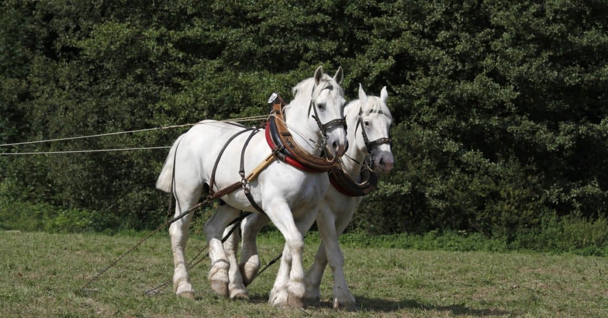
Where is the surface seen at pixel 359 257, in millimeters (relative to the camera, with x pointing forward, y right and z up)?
(25453, 900, -1588)

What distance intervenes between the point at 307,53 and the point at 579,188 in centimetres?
753

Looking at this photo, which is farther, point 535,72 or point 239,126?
point 535,72

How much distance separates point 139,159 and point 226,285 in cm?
2426

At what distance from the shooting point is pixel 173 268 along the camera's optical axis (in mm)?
21281

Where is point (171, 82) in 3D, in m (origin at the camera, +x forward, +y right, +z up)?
(43.59, -3.67, 2.13)

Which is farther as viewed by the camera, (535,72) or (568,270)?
(535,72)

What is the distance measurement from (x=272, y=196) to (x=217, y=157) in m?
2.01

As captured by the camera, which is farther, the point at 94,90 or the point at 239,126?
the point at 94,90

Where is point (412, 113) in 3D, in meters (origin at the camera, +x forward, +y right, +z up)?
(39.09, 2.71, 1.12)

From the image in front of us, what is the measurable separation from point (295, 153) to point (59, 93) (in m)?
32.1

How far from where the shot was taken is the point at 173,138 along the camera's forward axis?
39.2 metres

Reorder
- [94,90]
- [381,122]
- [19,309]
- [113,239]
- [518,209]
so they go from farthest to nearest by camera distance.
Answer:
[94,90] > [518,209] > [113,239] > [381,122] > [19,309]

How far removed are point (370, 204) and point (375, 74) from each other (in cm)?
367

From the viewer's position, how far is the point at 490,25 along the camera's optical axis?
3884 centimetres

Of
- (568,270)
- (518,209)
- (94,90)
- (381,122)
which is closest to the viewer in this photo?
(381,122)

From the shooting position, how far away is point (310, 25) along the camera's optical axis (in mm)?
40469

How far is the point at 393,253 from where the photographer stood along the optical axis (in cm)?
2814

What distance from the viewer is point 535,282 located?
66.7 ft

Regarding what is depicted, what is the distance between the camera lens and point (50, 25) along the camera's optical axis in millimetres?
47812

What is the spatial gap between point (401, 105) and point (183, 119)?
5.67 metres

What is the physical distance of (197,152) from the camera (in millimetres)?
16594

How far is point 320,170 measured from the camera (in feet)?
45.3
